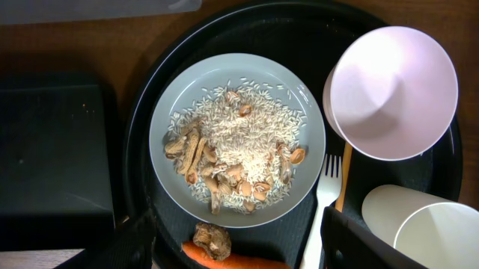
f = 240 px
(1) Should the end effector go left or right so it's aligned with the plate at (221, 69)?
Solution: left
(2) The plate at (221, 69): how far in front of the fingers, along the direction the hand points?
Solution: 0.198 meters
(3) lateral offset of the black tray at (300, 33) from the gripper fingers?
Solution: 0.067 meters to the right
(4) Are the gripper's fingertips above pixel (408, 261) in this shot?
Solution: yes
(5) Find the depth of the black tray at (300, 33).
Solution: 0.266 meters
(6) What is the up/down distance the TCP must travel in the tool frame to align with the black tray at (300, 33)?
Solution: 0.056 meters up
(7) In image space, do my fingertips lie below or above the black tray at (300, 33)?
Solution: below
